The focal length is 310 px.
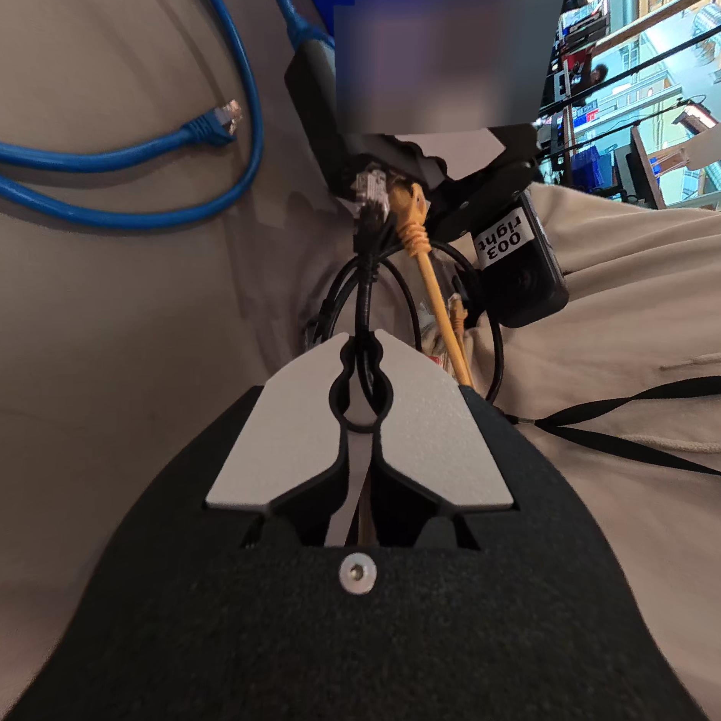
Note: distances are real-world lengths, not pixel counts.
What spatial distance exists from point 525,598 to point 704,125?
9.987 feet

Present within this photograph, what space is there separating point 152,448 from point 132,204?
106mm

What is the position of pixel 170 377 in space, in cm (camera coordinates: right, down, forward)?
(-8.6, 0.8, 14.0)

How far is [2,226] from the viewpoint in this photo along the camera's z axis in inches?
4.08

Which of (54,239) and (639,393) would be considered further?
(639,393)

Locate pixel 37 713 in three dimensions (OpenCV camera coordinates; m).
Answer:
(-0.041, 0.045, 0.040)

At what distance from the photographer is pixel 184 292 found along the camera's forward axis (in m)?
0.148

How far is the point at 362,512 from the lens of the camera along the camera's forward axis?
25.0cm

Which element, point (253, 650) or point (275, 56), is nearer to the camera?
point (253, 650)

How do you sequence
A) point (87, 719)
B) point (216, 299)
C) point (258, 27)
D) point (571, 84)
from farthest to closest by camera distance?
point (571, 84) > point (258, 27) > point (216, 299) > point (87, 719)

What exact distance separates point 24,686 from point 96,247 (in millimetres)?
151

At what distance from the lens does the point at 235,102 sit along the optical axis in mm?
170

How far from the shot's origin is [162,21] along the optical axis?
0.150 meters

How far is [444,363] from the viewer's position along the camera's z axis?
0.358 meters

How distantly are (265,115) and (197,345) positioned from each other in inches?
6.11

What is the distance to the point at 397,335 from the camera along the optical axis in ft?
0.988

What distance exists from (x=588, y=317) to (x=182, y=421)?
15.48 inches

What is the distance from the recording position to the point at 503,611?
0.045 m

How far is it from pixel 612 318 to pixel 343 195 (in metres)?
0.339

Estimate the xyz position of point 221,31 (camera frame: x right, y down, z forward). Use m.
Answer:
(-0.079, -0.186, 0.175)

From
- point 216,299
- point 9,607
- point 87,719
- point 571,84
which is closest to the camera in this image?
point 87,719

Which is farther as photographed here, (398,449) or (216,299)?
(216,299)

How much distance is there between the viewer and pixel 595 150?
2365 millimetres
